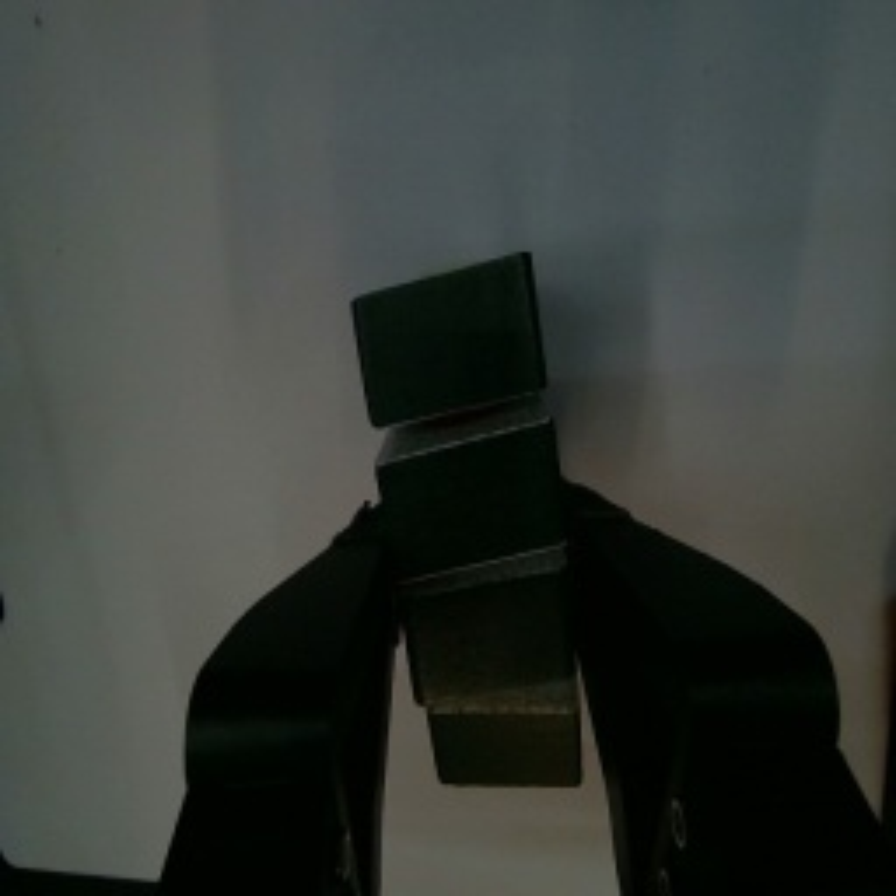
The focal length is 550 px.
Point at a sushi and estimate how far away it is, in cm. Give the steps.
Position in the image: (456, 355)
Edge pixels: (363, 361), (537, 321)
Span in the image = sqrt((537 - 363)**2 + (361 - 321)**2) = 179 px
Physical span ~ 3.3 cm
Depth = focal length * physical span / span in the image = 550 * 3.3 / 179 = 10.1 cm
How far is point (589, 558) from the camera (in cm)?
10.6
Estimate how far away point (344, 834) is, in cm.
7.7
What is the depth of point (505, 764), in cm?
11.0
